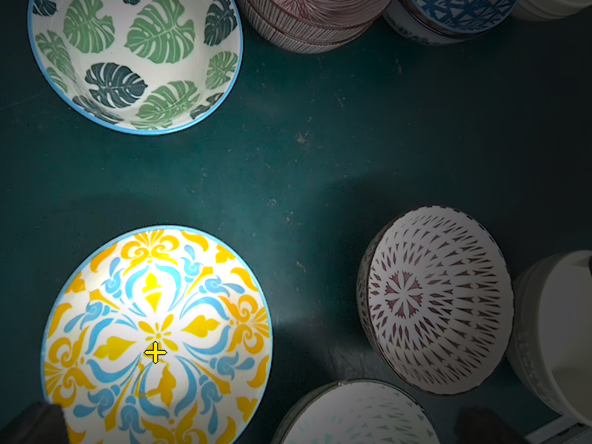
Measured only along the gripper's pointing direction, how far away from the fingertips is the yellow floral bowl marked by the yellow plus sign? 12.4 cm.
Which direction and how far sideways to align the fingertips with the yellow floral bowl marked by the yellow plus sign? 6.6 cm left.
